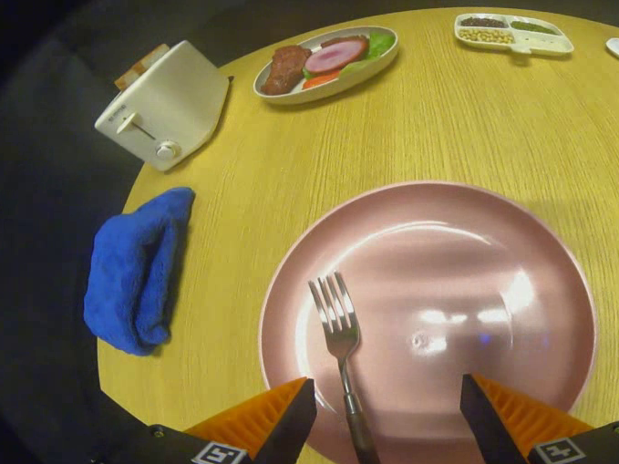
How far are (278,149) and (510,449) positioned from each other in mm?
312

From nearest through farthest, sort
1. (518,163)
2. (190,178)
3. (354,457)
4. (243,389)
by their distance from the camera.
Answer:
(354,457), (518,163), (243,389), (190,178)

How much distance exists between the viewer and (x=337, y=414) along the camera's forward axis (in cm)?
15.5

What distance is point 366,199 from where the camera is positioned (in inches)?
7.31

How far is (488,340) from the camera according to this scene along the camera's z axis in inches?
5.25

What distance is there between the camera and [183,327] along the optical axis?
0.265m

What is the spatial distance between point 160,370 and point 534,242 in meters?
0.361

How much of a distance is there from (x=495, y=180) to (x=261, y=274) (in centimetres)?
19.6

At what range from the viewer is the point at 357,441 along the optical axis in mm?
127

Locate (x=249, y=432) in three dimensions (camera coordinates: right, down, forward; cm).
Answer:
(-2.8, 8.0, 8.4)

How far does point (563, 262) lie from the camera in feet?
0.375

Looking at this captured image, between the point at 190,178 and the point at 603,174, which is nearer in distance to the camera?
the point at 603,174

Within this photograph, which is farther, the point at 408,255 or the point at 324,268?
the point at 324,268

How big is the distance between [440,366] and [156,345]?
26.9cm

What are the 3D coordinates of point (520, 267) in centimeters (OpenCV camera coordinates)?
(11.8, 2.1, 13.6)

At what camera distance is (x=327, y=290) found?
0.626 ft

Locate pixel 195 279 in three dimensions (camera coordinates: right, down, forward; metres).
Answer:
(-0.115, 0.049, 0.279)

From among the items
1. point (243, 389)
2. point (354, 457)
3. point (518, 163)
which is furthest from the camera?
point (243, 389)

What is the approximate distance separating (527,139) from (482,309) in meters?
0.159

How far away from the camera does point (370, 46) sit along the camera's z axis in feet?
0.981

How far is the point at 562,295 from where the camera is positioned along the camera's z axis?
11.4cm

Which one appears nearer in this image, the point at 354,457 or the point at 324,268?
the point at 354,457

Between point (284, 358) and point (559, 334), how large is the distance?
17.0 cm
